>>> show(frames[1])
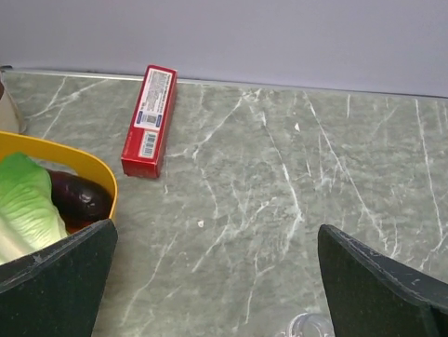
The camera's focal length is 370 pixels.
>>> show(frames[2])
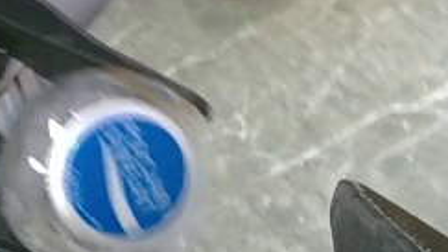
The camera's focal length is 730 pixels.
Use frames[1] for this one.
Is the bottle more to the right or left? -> Right.
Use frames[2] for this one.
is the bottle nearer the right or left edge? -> Left.
